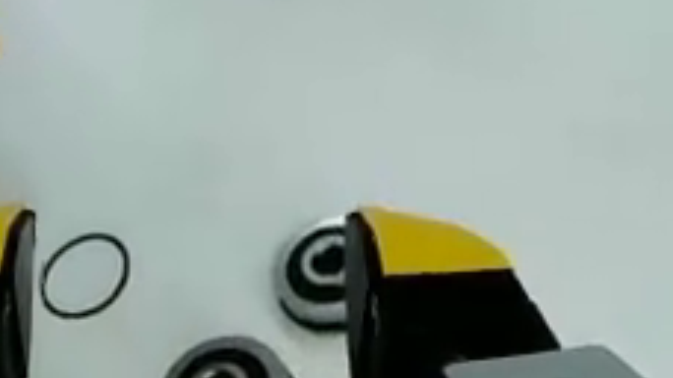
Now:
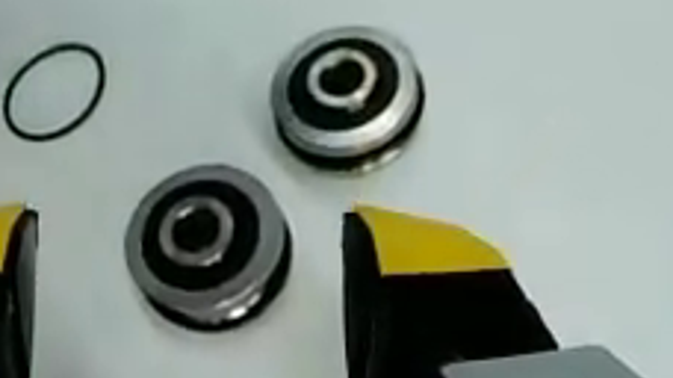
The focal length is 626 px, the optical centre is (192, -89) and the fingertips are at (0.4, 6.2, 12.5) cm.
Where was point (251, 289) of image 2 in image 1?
out of view
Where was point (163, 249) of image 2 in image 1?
out of view
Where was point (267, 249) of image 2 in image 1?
out of view
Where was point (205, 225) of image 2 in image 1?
out of view
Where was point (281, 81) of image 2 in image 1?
[281, 264]
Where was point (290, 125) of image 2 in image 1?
[291, 301]
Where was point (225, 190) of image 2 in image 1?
[240, 356]
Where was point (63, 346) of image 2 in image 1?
out of view
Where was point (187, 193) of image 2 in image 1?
[208, 360]
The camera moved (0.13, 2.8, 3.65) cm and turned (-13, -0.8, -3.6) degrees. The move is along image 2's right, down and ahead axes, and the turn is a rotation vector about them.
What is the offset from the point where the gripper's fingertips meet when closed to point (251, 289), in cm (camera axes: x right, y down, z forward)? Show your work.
Match in image 1: out of view, so can't triangulate
Depth ~ 12.7 cm
Right of the camera ~ 1.4 cm
Down from the camera ~ 8.9 cm
Offset = (right, down, depth) - fingertips = (1.4, 8.9, 12.7) - (0.4, 6.2, 12.5) = (1.0, 2.7, 0.2) cm
Is that point where the fingertips would close? no
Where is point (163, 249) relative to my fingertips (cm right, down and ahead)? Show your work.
Match in image 1: out of view, so can't triangulate
Depth ~ 13.9 cm
Right of the camera ~ -0.7 cm
Down from the camera ~ 8.4 cm
Offset = (right, down, depth) - fingertips = (-0.7, 8.4, 13.9) - (0.4, 6.2, 12.5) = (-1.1, 2.2, 1.4) cm
Is that point where the fingertips would close? no
